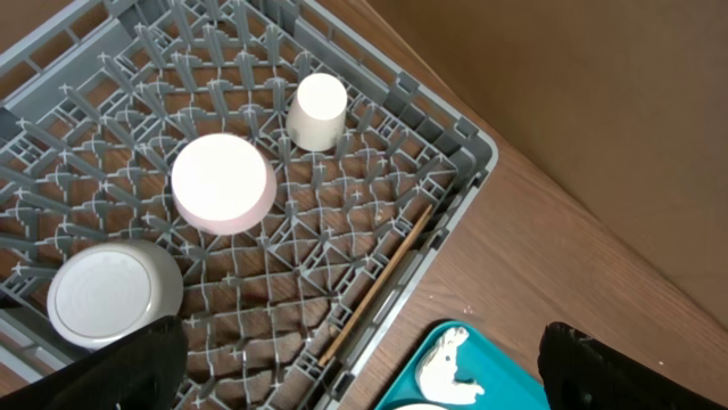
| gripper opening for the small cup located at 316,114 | 6.4cm |
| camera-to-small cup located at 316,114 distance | 41.7cm |
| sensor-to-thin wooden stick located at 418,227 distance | 50.8cm |
